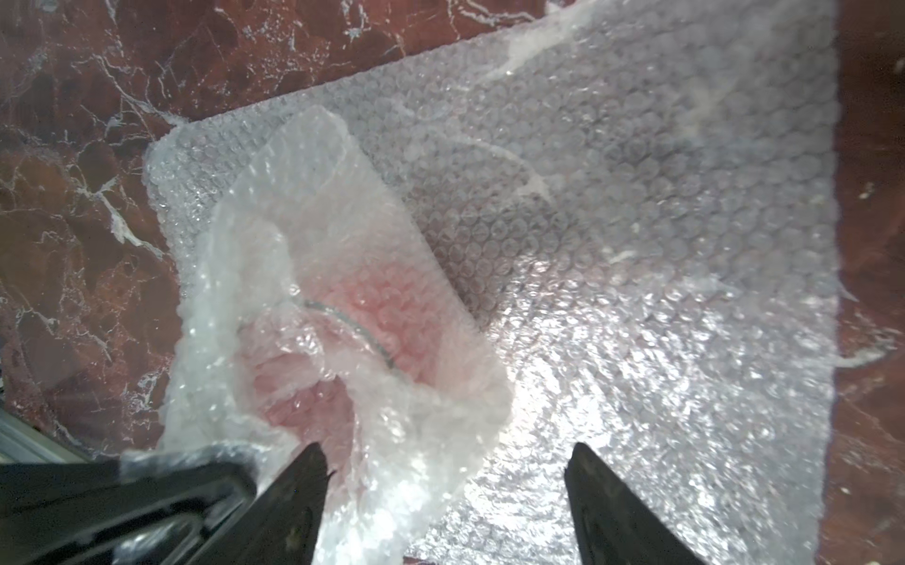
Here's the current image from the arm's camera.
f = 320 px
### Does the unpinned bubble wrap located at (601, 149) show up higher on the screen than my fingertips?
yes

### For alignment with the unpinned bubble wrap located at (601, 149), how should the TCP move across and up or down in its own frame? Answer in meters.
right by 0.077, up by 0.071

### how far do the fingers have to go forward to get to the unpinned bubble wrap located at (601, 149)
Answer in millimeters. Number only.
107

